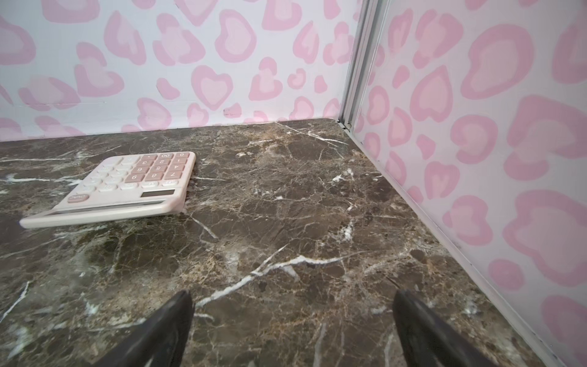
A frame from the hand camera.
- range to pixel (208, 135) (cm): 37.1
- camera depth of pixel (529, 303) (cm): 23.1
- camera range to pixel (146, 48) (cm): 33.1
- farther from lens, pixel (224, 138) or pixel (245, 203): pixel (224, 138)
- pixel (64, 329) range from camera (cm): 16.0
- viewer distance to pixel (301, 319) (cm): 17.7
